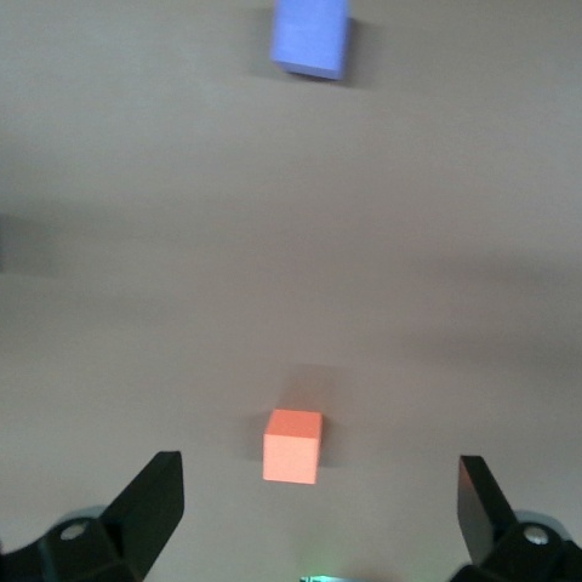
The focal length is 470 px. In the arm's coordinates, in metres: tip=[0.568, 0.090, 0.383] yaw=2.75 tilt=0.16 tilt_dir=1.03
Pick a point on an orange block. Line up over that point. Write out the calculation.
Orange block: pixel (294, 445)
Going straight down, the gripper lands at: (350, 254)
Error right in the picture ≈ -0.067 m
Error up in the picture ≈ -0.213 m
Picture right, in the arm's axes = (cos(yaw), sin(yaw)) = (cos(2.75), sin(2.75)) = (-0.924, 0.382)
Picture up, in the arm's axes = (-sin(yaw), cos(yaw)) = (-0.382, -0.924)
Move = error right × picture right + error up × picture up = -0.067 × (-0.924, 0.382) + (-0.213) × (-0.382, -0.924) = (0.143, 0.171) m
New position = tip + move = (0.568, 0.090) + (0.143, 0.171) = (0.711, 0.261) m
Distance to move = √(0.143² + 0.171²) = 0.223 m
Lined up before the move (within 0.02 m)? 0.223 ≥ 0.02, so no
